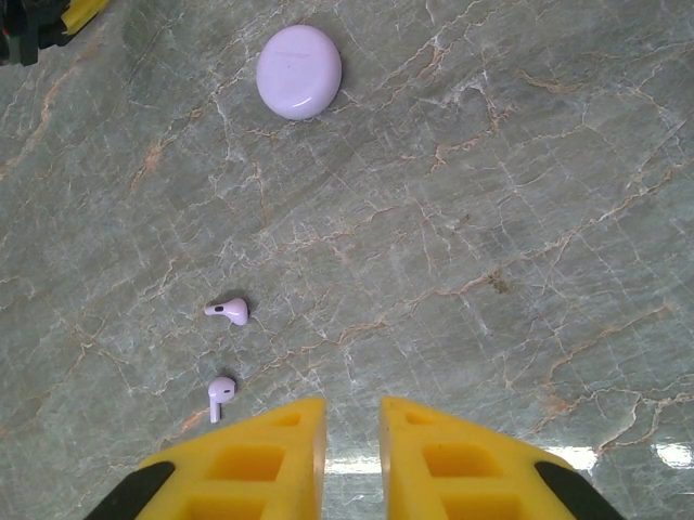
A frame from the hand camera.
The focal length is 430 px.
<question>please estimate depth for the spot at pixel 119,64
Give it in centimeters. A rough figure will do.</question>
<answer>From the lens, the spot at pixel 119,64 is about 29 cm away.</answer>
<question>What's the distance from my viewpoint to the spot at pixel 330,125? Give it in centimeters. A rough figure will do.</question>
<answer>The range from the camera to the spot at pixel 330,125 is 24 cm.</answer>
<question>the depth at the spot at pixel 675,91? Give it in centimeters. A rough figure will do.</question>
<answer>From the viewpoint of this photo, the spot at pixel 675,91 is 19 cm away.</answer>
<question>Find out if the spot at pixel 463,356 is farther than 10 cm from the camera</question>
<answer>yep</answer>
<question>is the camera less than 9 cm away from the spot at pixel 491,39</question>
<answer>nope</answer>
